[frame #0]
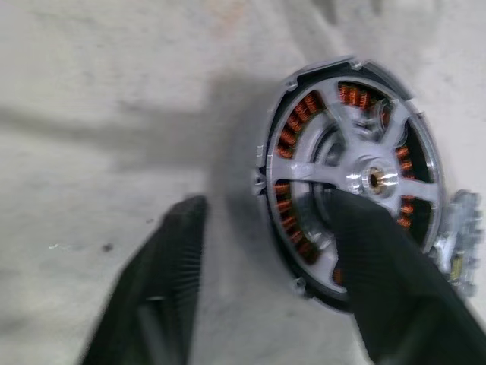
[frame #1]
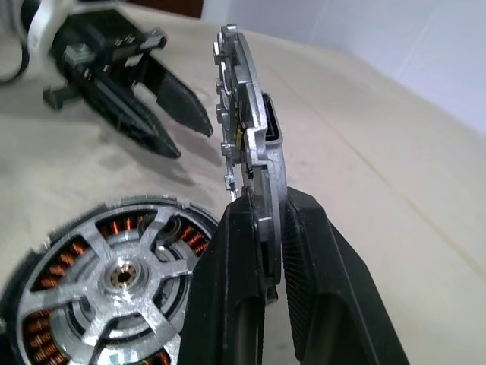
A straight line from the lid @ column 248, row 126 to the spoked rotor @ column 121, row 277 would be 0.100 metres long.
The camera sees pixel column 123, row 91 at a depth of 0.189 metres.
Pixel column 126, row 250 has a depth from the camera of 0.148 metres.
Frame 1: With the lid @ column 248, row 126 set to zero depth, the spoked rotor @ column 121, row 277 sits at 0.052 metres.
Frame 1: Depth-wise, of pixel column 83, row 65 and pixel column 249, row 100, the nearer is pixel column 249, row 100.
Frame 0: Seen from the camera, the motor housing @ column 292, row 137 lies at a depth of 0.114 metres.
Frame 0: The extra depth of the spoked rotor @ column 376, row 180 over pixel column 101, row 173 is 0.020 metres.
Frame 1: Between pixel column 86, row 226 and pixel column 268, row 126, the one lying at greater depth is pixel column 86, row 226.
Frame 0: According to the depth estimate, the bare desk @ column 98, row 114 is 0.102 metres from the camera.
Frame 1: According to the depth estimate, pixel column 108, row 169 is 0.229 metres from the camera.
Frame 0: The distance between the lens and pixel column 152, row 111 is 0.111 metres.
